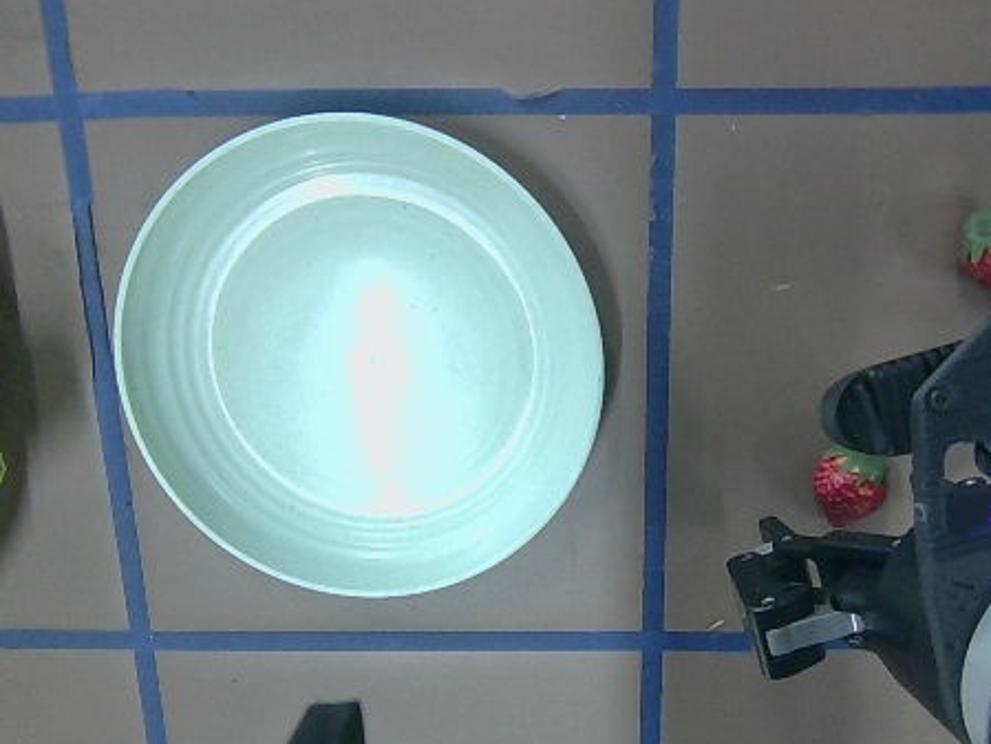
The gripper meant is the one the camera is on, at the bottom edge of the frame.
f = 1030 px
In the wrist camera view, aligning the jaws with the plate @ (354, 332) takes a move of 12.1 centimetres left and 3.7 centimetres up.
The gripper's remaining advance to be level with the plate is 28.4 centimetres.
